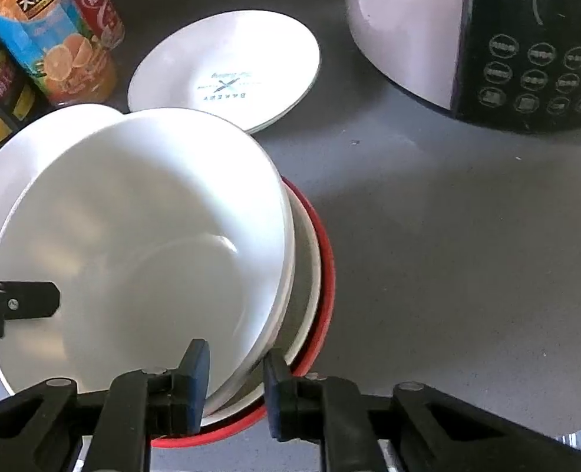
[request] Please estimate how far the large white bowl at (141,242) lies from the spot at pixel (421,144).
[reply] 0.240 meters
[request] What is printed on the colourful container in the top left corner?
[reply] It has a picture of orange fruit on it.
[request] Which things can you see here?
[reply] There are white dishes, a red-rimmed dish, colourful containers, a white and black appliance and a black gripper.
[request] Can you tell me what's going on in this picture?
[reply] A black gripper is at the edge of a tilted white bowl that rests over other dishes on a grey surface, with more items behind it.
